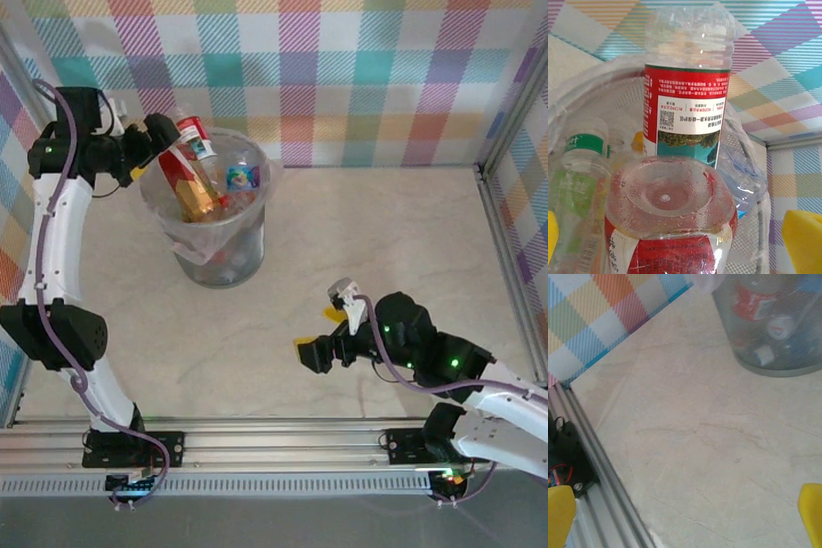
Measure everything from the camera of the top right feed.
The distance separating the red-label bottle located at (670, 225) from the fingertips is 5 mm.
